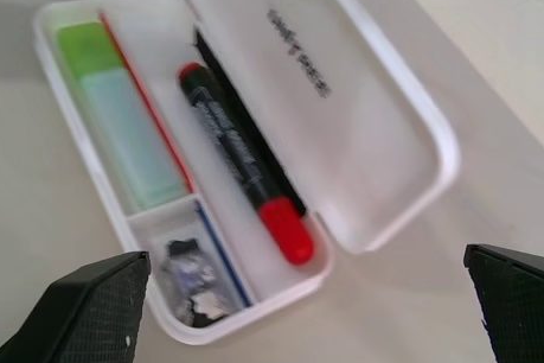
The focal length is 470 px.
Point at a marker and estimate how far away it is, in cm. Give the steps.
Location: (273, 207)
Edges: (231, 173), (256, 157)
Size in pixels = sqrt((256 - 231)^2 + (173 - 157)^2) = 30 px
True size ≈ 1.6 cm
Distance from the camera = focal length * true size / size in pixels = 470 * 1.6 / 30 = 25.1 cm
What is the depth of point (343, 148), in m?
0.220
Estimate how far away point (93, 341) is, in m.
0.072
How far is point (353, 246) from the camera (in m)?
0.238
